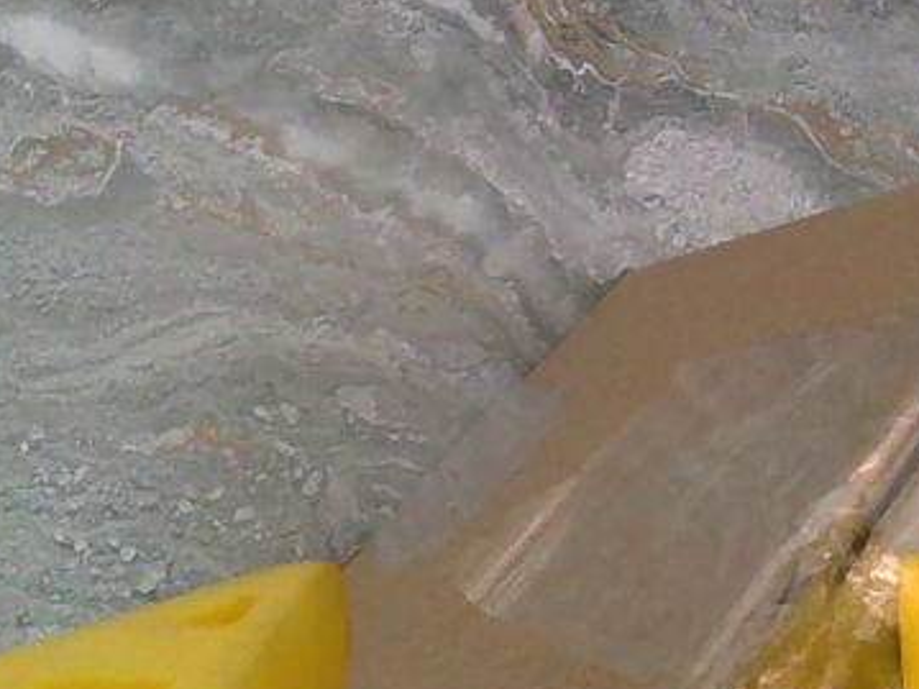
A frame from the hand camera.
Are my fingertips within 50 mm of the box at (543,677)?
Yes
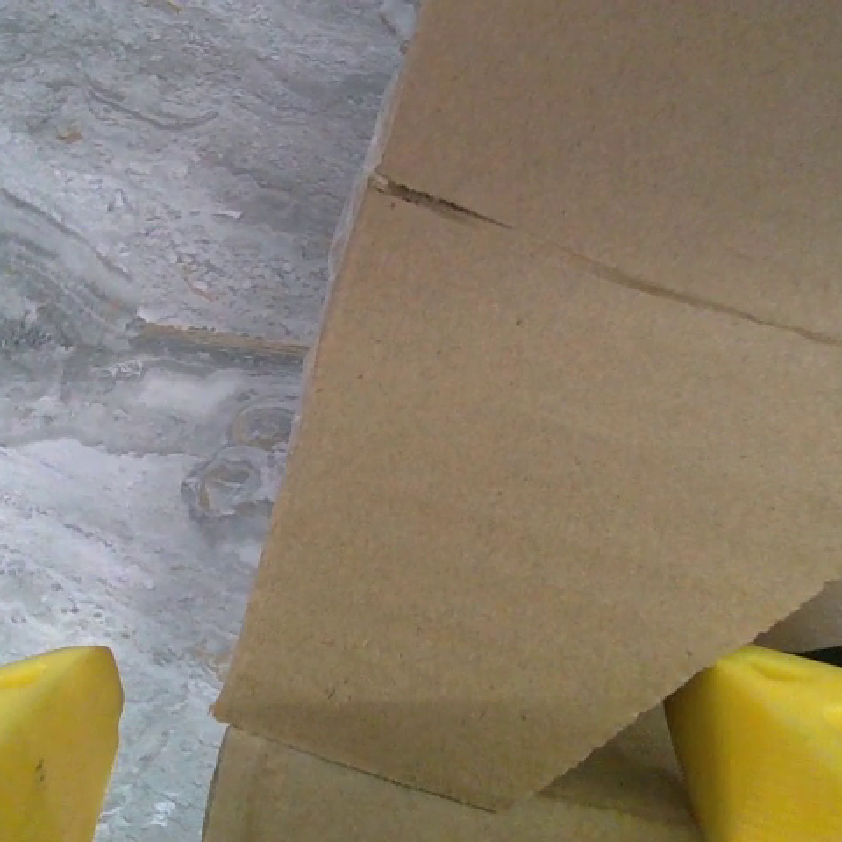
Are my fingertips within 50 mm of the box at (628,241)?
No
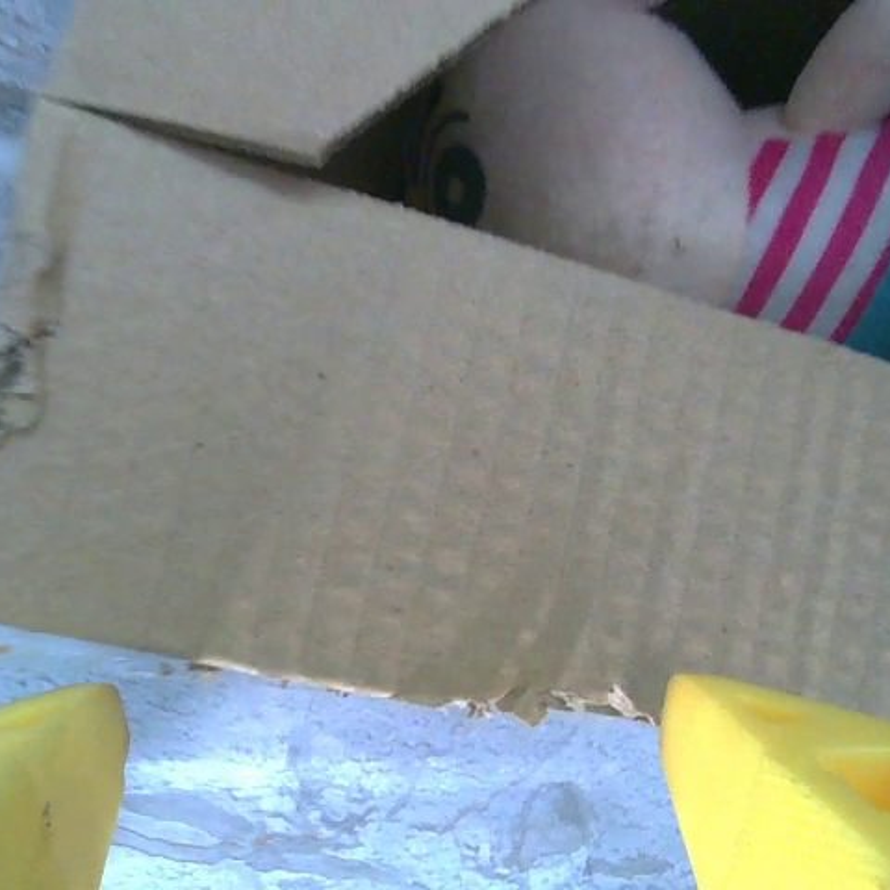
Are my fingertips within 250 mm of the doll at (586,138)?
Yes
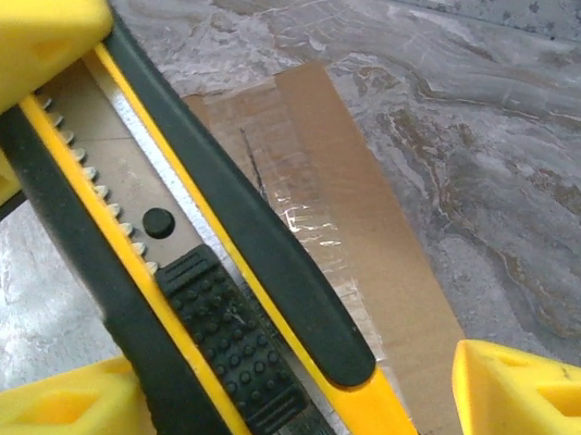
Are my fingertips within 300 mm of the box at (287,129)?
Yes
